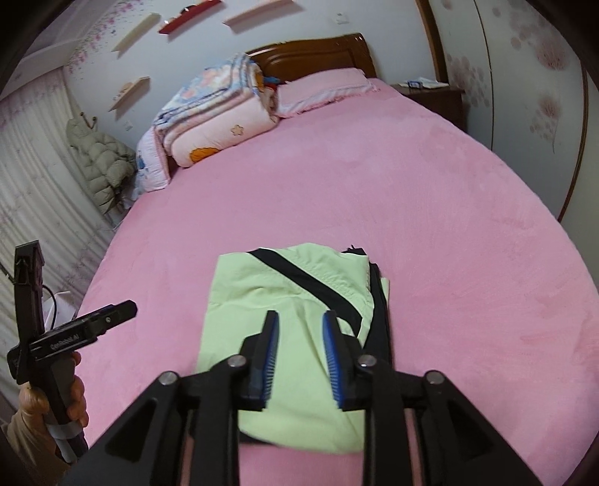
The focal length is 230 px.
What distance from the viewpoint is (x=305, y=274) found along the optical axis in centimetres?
33.2

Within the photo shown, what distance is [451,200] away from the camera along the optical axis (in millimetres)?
356

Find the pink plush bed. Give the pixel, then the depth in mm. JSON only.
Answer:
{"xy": [430, 209], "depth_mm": 362}

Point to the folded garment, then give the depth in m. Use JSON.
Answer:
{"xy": [299, 337], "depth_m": 0.290}

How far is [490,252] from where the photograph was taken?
0.261 metres

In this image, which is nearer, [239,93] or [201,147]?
[239,93]

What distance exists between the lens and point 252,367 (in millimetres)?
79

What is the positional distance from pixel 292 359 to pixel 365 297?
0.411 feet

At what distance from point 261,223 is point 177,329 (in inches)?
11.66

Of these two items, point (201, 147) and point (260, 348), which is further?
point (201, 147)

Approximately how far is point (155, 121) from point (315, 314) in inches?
52.86

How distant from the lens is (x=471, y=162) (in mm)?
403

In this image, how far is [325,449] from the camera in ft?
0.593

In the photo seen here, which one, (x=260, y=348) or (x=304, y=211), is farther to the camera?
(x=304, y=211)

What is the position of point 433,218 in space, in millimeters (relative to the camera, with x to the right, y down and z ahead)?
(233, -69, 348)

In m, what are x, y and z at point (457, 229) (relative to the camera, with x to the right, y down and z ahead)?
(0.260, -0.046, 0.312)

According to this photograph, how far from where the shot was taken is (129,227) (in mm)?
945

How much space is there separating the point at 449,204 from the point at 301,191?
343 millimetres

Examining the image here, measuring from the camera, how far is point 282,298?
0.336 m
